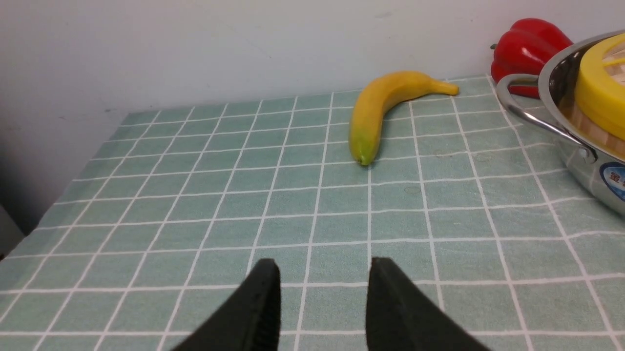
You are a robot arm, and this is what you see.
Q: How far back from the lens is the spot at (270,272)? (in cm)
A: Close to 10.3 cm.
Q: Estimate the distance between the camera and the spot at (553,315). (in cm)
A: I'd estimate 27.7 cm.
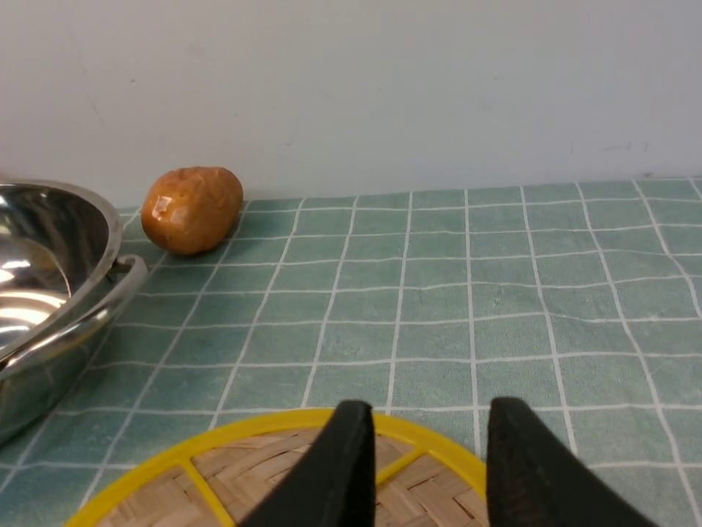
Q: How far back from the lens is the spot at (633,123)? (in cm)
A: Close to 52.6 cm.
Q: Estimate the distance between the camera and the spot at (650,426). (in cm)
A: I'd estimate 31.9 cm.
